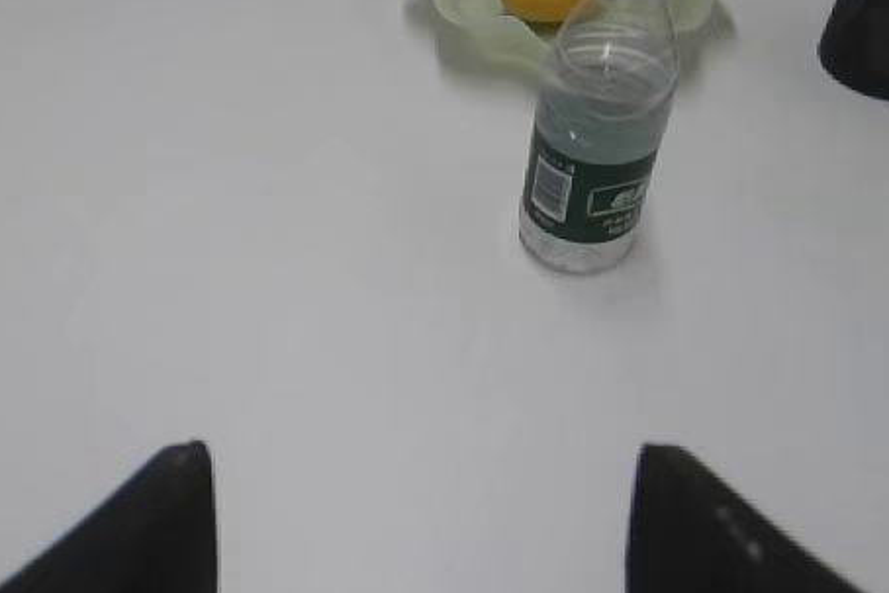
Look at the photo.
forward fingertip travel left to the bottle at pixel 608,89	11.9 in
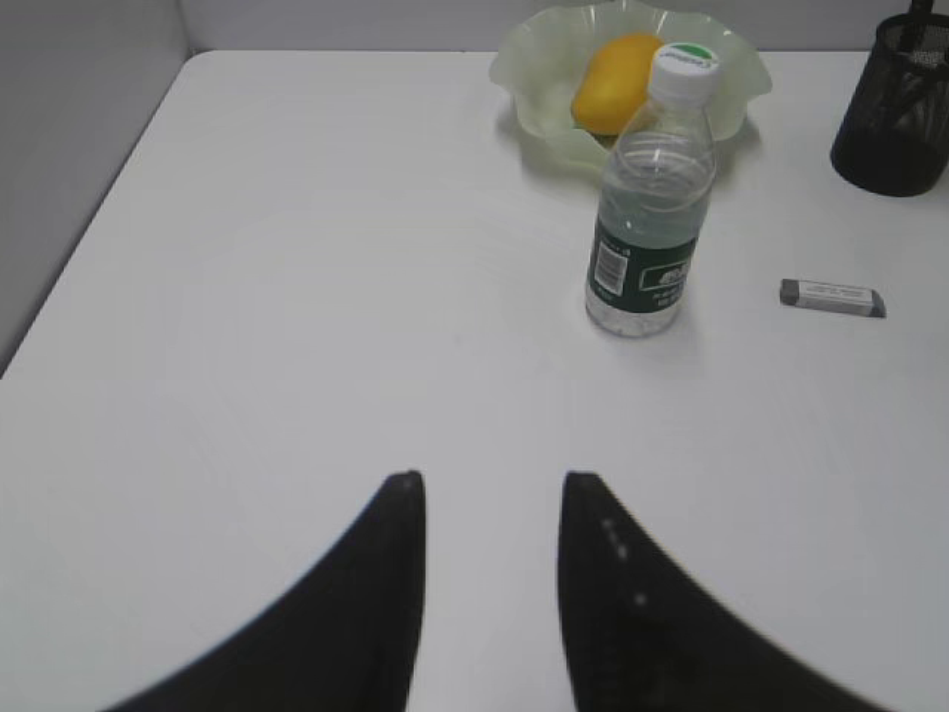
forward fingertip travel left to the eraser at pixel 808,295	13.4 in
